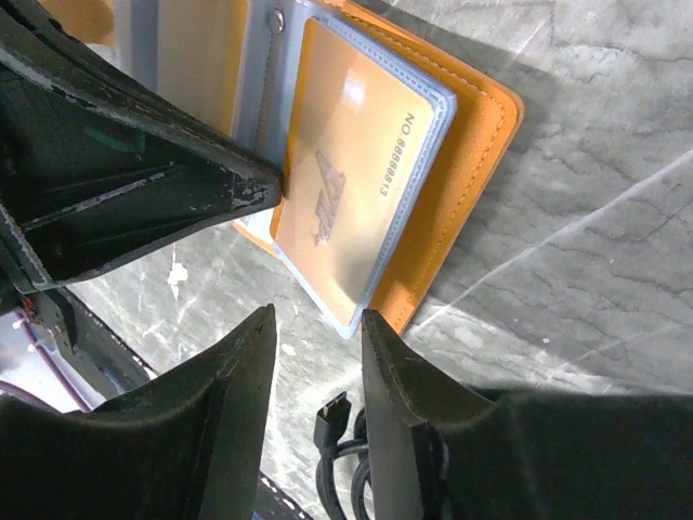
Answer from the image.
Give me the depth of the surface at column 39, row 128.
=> ~13 cm
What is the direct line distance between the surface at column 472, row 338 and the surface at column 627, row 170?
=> ~7 cm
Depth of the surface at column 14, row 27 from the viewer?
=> ~11 cm
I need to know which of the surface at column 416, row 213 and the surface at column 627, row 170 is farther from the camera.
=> the surface at column 416, row 213
